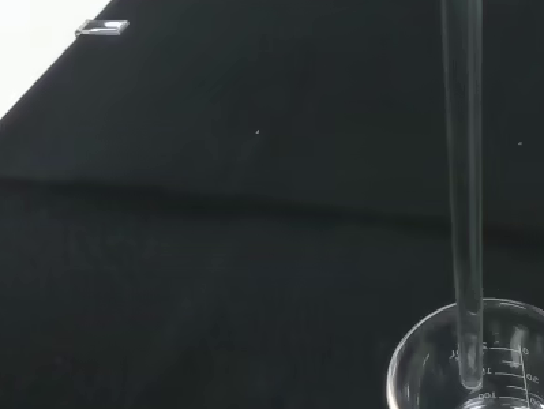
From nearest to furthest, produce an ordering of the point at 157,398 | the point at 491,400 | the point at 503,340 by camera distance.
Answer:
1. the point at 503,340
2. the point at 491,400
3. the point at 157,398

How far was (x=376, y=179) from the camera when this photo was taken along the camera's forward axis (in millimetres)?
504

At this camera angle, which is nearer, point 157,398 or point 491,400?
point 491,400

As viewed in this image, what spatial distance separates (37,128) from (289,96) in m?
0.193

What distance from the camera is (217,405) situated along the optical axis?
1.367 ft

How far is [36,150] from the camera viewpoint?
0.618 meters

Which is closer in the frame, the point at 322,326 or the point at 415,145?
the point at 322,326

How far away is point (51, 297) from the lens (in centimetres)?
50.3

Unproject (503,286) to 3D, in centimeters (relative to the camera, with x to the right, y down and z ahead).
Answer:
(11.9, 4.3, 42.2)

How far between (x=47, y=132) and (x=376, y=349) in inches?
13.09

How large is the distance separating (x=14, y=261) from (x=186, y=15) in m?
0.275

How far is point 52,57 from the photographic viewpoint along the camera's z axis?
227.6 cm

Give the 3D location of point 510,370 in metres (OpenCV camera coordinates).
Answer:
(0.091, 0.064, 0.316)

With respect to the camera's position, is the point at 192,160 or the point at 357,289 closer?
the point at 357,289

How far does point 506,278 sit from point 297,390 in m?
0.121

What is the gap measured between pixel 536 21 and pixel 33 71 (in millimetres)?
1869

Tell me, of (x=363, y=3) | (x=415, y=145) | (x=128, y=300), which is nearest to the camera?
(x=128, y=300)

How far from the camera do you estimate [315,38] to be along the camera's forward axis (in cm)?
63.6

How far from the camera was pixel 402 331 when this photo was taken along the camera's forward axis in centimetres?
41.8

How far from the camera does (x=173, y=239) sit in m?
0.512

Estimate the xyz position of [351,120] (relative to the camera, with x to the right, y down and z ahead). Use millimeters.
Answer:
(53, -56, 552)

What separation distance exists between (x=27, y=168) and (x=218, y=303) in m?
0.215

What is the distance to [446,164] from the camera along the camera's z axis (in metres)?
0.499
